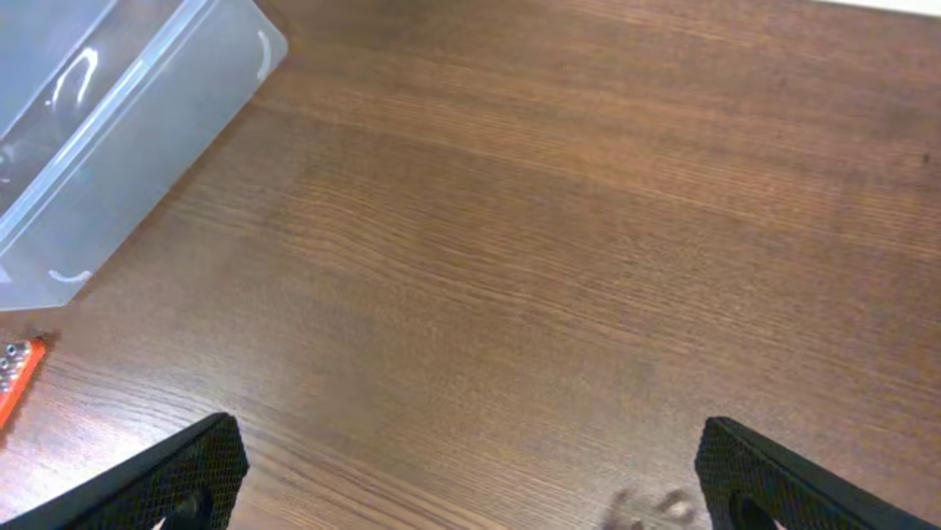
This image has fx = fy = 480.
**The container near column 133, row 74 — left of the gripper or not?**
yep

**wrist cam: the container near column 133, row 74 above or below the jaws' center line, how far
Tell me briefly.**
I'd say 5.7cm up.

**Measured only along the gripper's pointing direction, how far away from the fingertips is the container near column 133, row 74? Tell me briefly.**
Around 23.0cm forward.

